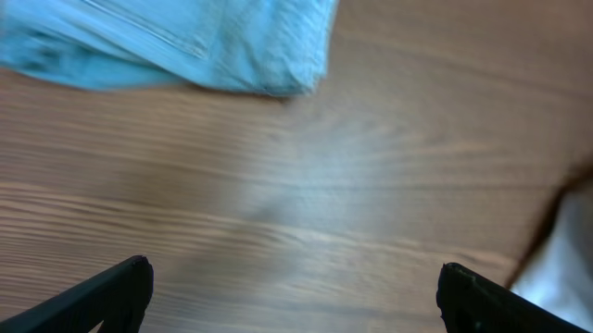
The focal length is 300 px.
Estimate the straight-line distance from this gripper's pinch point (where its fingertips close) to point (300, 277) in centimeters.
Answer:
21.3

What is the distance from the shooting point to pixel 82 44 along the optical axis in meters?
0.25

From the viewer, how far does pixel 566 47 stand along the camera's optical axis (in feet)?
1.25

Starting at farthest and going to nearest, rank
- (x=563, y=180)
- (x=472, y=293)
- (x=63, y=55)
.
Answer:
1. (x=563, y=180)
2. (x=63, y=55)
3. (x=472, y=293)

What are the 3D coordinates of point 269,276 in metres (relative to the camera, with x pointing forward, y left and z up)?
(0.290, 0.028, -0.105)

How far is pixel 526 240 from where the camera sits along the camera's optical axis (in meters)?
0.34

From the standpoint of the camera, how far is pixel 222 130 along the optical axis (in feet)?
0.97

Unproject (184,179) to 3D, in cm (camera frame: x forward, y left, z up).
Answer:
(28.6, 10.8, -1.2)

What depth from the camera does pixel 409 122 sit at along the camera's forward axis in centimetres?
33.2

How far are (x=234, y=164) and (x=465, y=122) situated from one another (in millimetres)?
264

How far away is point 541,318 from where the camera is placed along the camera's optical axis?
6.1cm

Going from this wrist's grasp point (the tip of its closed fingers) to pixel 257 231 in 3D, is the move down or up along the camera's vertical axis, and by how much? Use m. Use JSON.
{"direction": "down", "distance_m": 0.029}

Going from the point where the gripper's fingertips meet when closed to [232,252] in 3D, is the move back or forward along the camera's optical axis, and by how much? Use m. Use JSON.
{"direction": "forward", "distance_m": 0.191}

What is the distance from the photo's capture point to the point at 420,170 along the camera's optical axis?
329 mm

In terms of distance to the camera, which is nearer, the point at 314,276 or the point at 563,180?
the point at 314,276

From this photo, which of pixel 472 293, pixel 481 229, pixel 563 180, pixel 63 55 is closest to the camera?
pixel 472 293

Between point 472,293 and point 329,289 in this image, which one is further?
point 329,289

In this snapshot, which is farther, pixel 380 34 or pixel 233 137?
pixel 380 34

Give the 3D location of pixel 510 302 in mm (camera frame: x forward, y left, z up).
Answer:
(67, -48, -31)

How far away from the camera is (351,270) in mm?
304

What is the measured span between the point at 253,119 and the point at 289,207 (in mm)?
95

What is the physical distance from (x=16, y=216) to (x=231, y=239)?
18.5cm

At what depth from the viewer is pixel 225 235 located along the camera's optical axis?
0.942ft

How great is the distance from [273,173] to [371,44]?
18.1 centimetres

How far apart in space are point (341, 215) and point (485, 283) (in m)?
0.23

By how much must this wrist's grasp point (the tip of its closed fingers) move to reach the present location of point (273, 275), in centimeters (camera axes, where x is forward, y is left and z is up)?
(19.6, 2.2, -7.1)

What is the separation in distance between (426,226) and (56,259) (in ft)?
1.17
